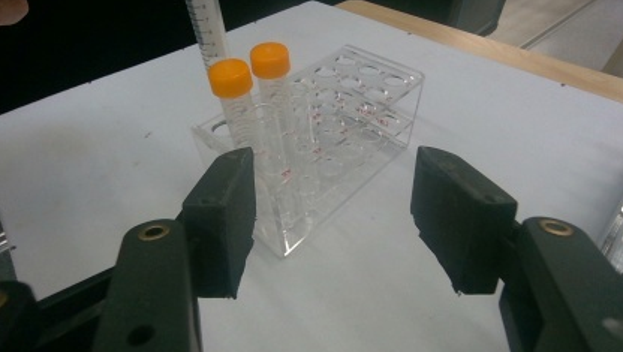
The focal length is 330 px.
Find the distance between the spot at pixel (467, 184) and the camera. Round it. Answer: Approx. 0.08 m
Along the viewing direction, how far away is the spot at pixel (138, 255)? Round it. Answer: Approx. 0.06 m
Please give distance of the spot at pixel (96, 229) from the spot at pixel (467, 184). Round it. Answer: Approx. 0.26 m
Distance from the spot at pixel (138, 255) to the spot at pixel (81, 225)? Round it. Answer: Approx. 0.24 m
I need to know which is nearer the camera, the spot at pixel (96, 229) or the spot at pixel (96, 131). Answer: The spot at pixel (96, 229)
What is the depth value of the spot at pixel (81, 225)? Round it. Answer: Approx. 0.25 m
